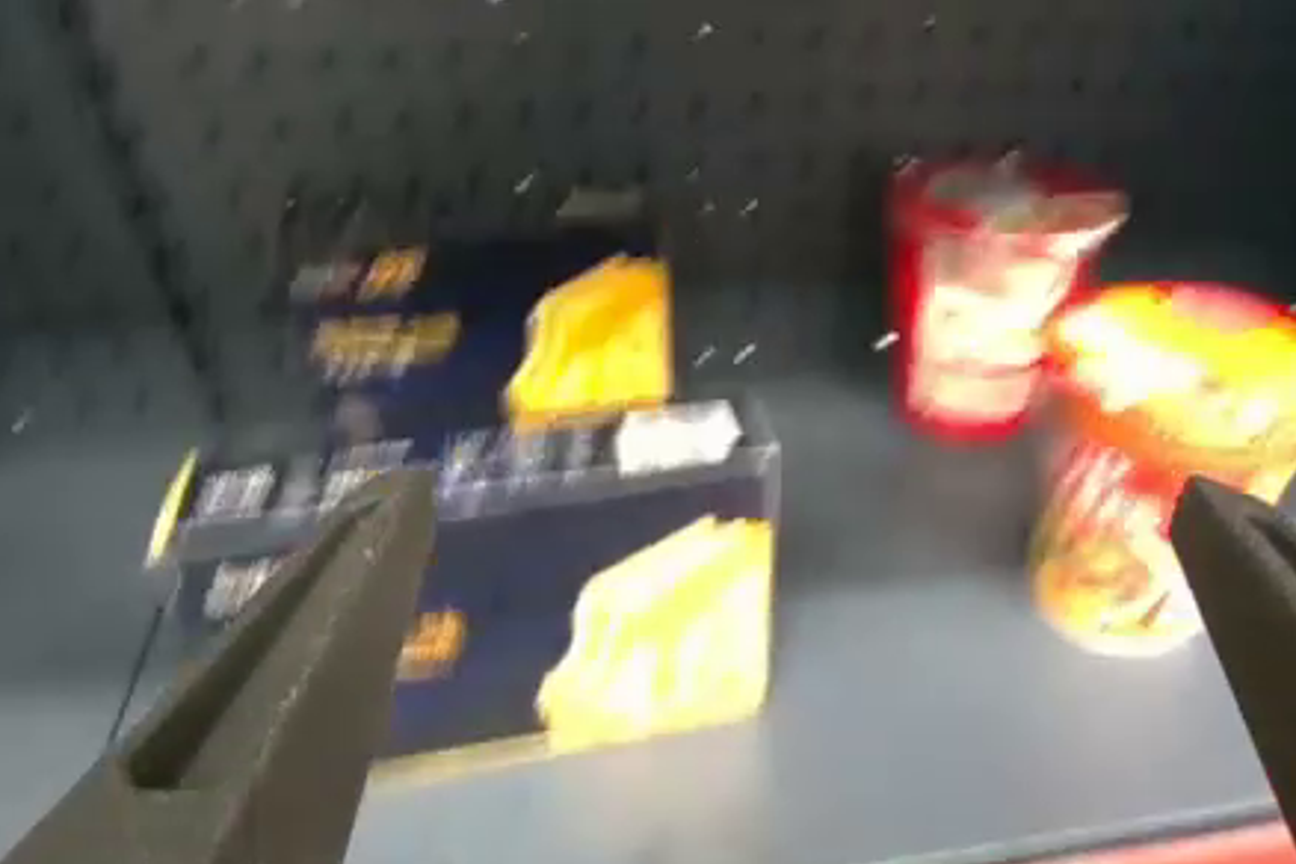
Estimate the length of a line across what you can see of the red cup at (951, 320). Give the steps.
Actual size ≈ 11.8 cm
Edge pixels: (906, 411), (1027, 171)
Size in the image = √((1027 − 906)² + (411 − 171)²) = 269 px
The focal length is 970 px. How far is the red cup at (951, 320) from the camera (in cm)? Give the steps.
Depth = focal length × actual size / size in the image = 970 × 11.8 / 269 = 42.6 cm
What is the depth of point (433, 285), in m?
0.392
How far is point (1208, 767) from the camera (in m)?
0.310
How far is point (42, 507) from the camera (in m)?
0.409
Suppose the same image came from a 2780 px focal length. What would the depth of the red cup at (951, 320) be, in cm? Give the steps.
Depth = focal length × actual size / size in the image = 2780 × 11.8 / 269 = 121.9 cm
